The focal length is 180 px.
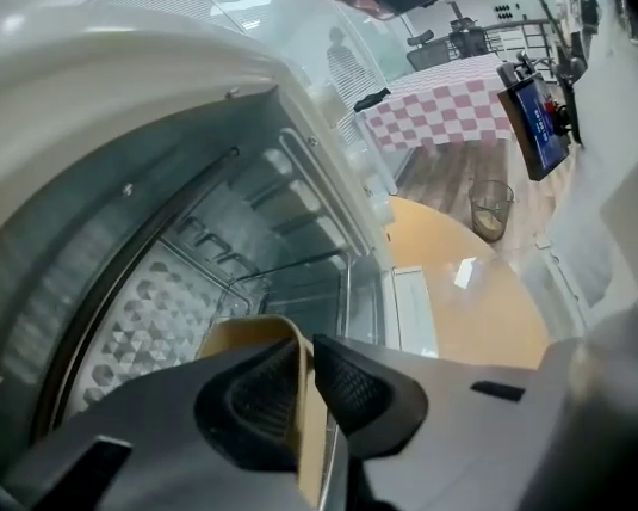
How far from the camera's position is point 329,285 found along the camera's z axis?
0.242 meters

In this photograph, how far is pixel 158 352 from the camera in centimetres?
15.9

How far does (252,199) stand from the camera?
5.81 inches

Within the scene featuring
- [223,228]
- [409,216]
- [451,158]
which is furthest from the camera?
[451,158]

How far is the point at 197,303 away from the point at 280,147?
24.1 cm

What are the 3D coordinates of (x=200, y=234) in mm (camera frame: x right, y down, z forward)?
(-143, -24, 191)

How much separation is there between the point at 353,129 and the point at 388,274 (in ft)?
4.190

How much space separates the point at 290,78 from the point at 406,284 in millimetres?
217

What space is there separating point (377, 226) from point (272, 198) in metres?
0.103

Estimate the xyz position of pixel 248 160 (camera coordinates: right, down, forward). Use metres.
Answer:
(-0.052, -0.072, 0.118)

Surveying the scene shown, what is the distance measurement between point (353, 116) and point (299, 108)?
4.426 feet

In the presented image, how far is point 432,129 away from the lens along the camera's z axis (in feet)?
2.785

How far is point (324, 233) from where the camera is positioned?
172 mm

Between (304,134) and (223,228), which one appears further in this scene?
(223,228)

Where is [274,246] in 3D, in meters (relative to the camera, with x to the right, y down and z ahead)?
(-0.049, -0.010, 0.196)

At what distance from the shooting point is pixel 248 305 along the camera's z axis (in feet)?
1.001

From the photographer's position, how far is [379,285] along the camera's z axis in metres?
0.209

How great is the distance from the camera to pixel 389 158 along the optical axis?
1419mm

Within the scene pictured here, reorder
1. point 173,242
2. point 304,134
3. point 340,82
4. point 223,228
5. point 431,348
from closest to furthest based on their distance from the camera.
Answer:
point 304,134
point 431,348
point 223,228
point 173,242
point 340,82

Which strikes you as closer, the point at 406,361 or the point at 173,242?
the point at 406,361

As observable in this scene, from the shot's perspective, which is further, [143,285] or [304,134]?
[143,285]

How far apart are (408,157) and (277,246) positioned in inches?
79.68

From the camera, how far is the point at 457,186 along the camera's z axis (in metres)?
1.152
